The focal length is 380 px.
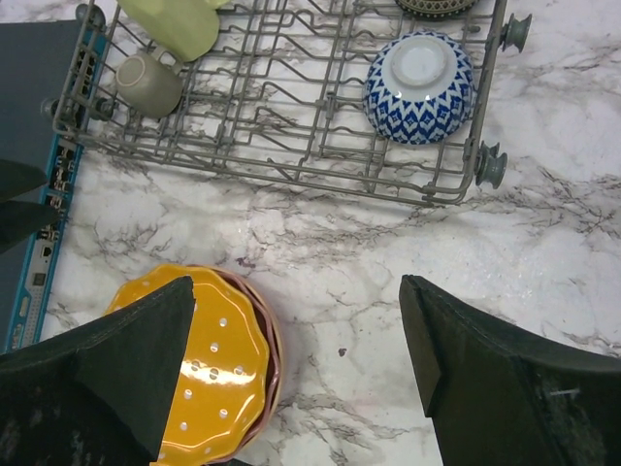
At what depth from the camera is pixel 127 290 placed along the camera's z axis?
0.395 m

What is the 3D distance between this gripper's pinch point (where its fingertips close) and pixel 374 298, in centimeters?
26.0

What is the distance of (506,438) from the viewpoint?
0.072 metres

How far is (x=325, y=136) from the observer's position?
42.3 centimetres

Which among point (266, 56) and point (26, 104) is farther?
point (26, 104)

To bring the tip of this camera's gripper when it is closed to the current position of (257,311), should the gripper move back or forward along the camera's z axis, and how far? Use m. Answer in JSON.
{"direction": "forward", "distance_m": 0.219}

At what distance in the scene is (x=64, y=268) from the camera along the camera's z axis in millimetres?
500

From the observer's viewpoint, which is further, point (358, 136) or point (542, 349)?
point (358, 136)

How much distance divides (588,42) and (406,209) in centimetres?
24.8

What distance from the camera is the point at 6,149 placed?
0.497 meters

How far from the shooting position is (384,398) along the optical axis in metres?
0.380

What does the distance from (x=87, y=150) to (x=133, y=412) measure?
52.1cm

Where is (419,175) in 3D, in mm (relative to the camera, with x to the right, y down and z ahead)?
(112, -64, 402)

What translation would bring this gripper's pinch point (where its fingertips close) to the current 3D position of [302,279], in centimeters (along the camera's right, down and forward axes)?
(-0.7, 2.8, 26.9)

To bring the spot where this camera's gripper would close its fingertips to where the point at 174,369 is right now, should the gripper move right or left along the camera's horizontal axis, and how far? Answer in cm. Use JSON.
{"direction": "left", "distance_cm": 4.1}

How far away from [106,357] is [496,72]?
44.3 cm

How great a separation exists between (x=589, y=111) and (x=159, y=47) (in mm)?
483

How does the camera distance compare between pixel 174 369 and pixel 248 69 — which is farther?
pixel 248 69

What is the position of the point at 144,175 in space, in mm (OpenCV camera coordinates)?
(-219, -78, 489)

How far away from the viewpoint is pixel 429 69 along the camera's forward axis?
13.58 inches

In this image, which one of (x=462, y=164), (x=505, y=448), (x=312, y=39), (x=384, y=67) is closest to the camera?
(x=505, y=448)

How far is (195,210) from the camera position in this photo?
46.3 centimetres

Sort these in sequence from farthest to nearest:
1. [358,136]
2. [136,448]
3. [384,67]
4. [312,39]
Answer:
1. [312,39]
2. [358,136]
3. [384,67]
4. [136,448]

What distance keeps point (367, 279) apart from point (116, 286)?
31.3cm

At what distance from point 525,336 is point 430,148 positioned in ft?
1.134

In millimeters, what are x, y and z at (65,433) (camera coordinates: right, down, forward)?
(-48, 38, 73)

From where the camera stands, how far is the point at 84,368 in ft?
0.258
